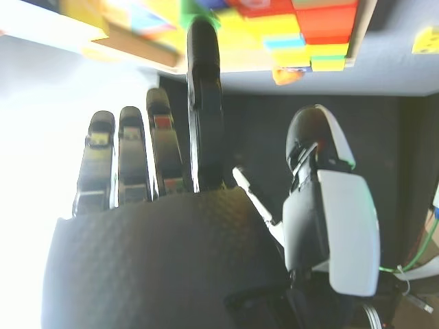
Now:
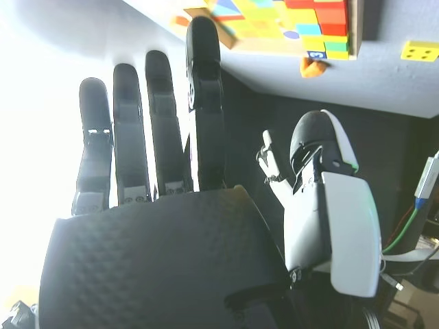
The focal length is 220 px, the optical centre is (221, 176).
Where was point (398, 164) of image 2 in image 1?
[395, 151]
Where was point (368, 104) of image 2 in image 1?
[355, 92]
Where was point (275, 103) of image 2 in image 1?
[247, 104]
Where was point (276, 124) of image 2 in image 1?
[252, 127]
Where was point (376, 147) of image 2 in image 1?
[369, 135]
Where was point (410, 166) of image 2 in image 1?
[409, 150]
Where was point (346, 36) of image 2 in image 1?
[348, 42]
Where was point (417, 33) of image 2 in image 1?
out of view
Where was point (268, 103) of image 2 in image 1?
[239, 104]
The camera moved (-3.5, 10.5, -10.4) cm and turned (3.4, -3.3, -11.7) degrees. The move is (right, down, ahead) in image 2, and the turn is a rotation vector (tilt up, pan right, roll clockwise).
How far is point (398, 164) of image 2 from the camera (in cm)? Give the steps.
Same point in image 1: (395, 151)
Lens distortion: too large to triangulate
Depth by eye ≈ 66.9 cm
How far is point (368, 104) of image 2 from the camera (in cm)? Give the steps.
Same point in image 1: (355, 92)
Lens distortion: too large to triangulate
Depth by eye ≈ 59.1 cm
